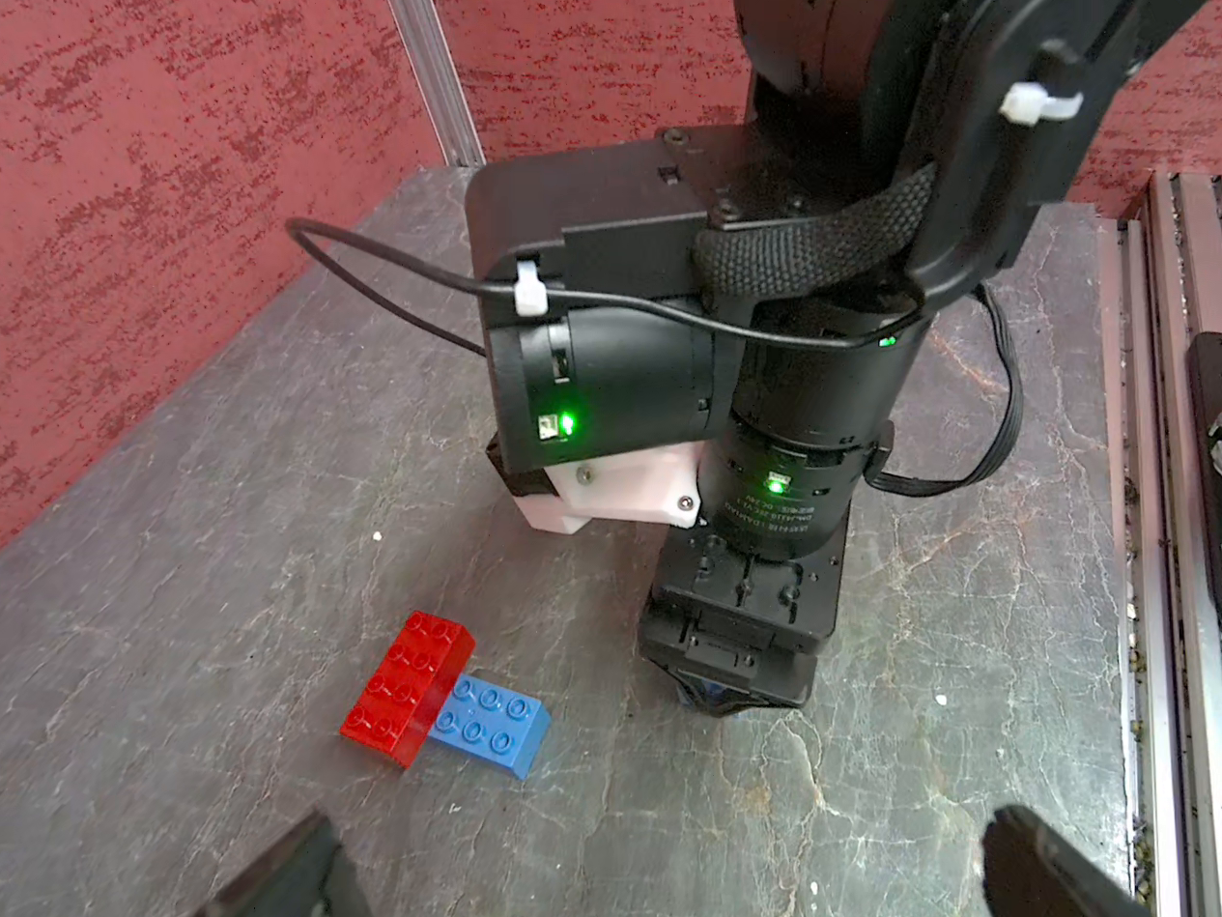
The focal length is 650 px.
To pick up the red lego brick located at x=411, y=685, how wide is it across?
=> 3.7 centimeters.
